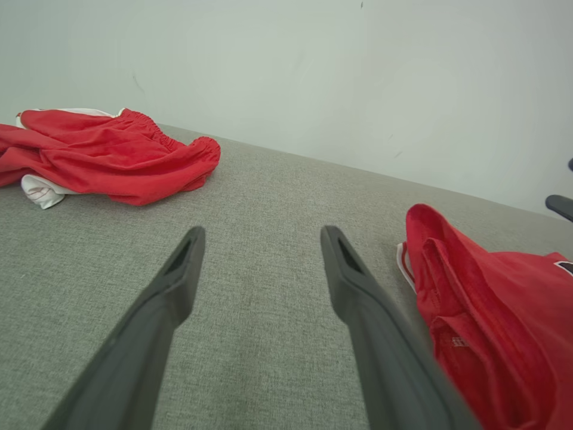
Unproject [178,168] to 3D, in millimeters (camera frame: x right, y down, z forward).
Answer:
(-103, -44, 267)

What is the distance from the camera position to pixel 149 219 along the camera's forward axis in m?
0.232

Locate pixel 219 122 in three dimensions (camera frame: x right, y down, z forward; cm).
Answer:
(-14.0, -19.4, 59.1)

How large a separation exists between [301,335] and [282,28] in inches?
20.76

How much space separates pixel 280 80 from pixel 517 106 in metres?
0.480

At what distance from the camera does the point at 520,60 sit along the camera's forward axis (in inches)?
22.16

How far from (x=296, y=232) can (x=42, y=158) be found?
22.2cm

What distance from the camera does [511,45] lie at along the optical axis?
549 mm

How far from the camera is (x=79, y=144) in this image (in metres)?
0.229

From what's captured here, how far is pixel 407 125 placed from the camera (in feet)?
2.027

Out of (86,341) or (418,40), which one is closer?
(86,341)

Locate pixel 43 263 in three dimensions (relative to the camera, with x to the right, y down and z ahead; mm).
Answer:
(-164, 33, 178)

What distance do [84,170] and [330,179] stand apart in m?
0.282

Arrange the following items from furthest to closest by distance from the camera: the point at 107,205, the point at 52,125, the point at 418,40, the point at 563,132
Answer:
the point at 563,132 → the point at 418,40 → the point at 52,125 → the point at 107,205

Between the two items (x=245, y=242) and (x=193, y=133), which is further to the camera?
(x=193, y=133)

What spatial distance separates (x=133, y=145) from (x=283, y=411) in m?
0.242

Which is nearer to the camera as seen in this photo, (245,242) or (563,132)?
(245,242)

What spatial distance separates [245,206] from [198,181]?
55mm

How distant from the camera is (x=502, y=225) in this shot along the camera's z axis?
16.63 inches

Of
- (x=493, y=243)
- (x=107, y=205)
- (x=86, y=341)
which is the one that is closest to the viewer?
(x=86, y=341)

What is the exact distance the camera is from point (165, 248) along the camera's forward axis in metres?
0.214

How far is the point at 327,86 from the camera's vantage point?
1.870 ft

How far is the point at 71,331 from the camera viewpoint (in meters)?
0.153
